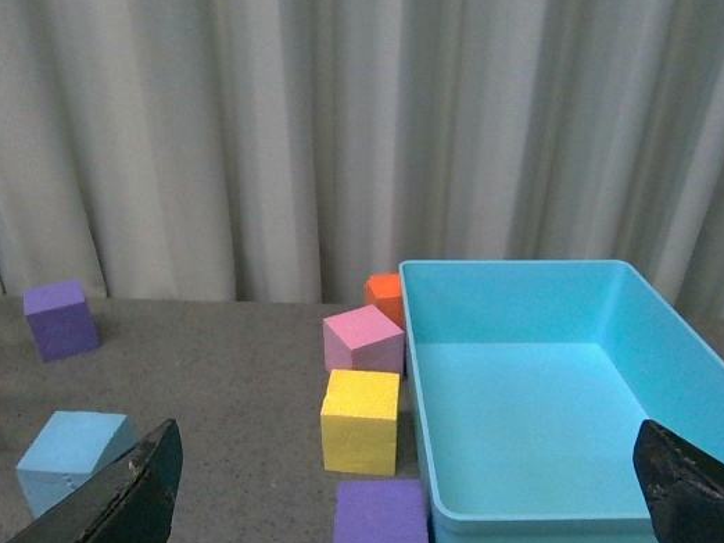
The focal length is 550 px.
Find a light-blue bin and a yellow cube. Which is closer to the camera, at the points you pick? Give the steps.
Light-blue bin: pixel (540, 365), depth ~ 59.0 cm
Yellow cube: pixel (358, 414), depth ~ 43.0 cm
Compare the depths: 43.0 < 59.0
Answer: yellow cube
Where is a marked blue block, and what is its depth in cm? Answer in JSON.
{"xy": [78, 442], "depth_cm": 41.4}
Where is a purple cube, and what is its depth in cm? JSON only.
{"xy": [380, 536], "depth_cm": 34.1}
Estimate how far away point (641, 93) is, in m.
0.577
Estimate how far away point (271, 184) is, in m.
0.639
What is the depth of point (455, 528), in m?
0.314
